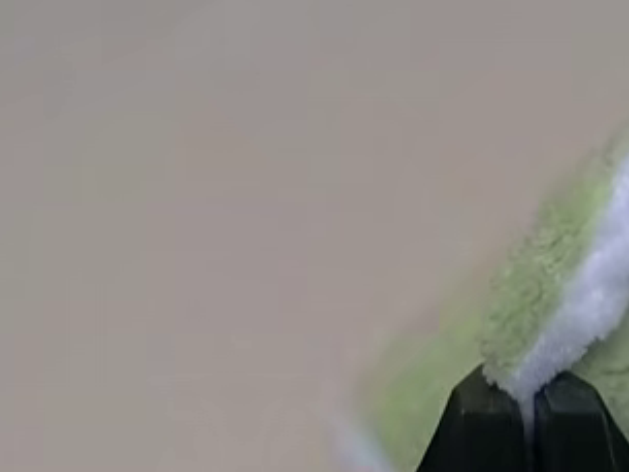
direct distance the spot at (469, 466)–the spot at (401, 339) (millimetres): 135
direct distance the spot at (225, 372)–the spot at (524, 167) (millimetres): 108
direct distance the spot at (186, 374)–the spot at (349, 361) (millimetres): 54
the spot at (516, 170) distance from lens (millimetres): 240
